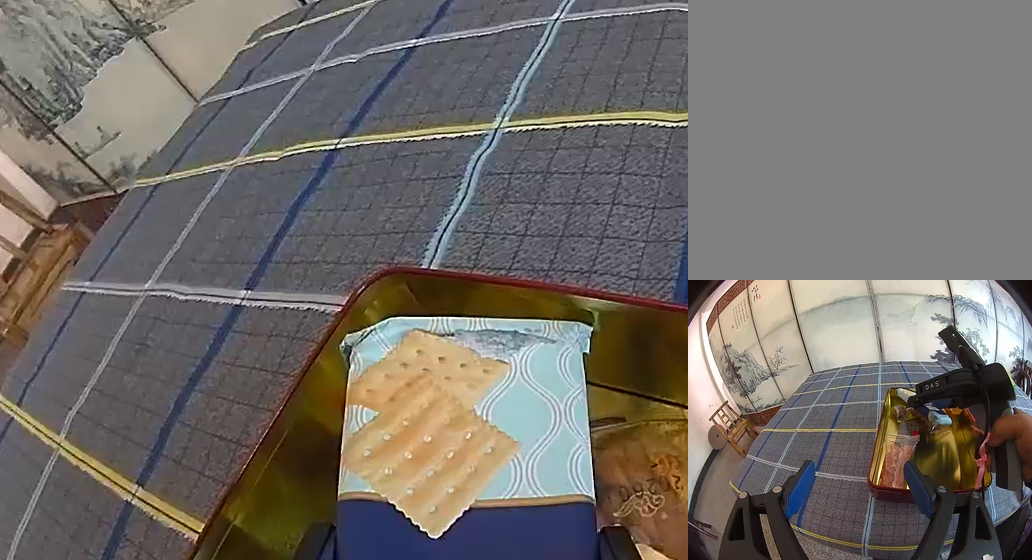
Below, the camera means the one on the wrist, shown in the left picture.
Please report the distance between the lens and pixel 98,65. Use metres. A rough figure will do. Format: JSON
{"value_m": 1.27}
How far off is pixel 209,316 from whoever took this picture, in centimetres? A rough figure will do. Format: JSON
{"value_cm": 32}
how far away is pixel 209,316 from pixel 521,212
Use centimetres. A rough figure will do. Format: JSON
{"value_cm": 17}
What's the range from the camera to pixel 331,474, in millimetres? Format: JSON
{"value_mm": 180}
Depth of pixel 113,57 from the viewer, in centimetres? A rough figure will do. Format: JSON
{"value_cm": 123}
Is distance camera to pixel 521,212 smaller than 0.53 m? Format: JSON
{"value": true}
